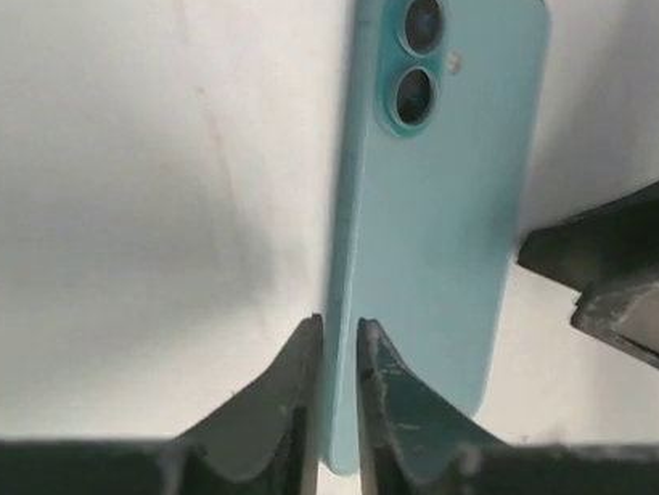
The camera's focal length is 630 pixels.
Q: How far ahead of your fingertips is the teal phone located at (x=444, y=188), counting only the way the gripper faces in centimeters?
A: 5.8
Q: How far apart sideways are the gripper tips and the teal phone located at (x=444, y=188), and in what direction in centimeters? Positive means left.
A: -3.3
